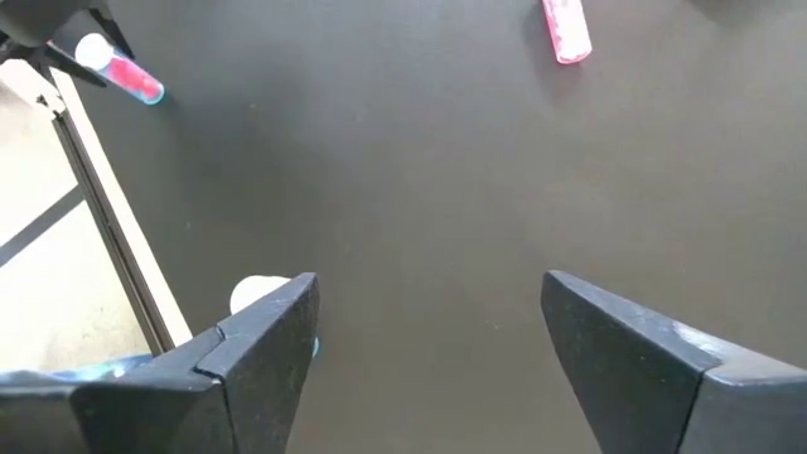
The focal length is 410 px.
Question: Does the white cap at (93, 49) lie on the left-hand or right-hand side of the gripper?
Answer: Going by the photo, left.

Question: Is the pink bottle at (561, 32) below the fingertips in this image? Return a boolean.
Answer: False.

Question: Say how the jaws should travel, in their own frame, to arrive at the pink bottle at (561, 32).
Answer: Should be 9.7 centimetres right, 8.3 centimetres up and 21.1 centimetres forward.

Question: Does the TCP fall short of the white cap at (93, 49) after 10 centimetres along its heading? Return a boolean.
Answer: true

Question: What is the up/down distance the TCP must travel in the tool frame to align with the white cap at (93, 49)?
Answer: Around 7.3 centimetres up, I think.

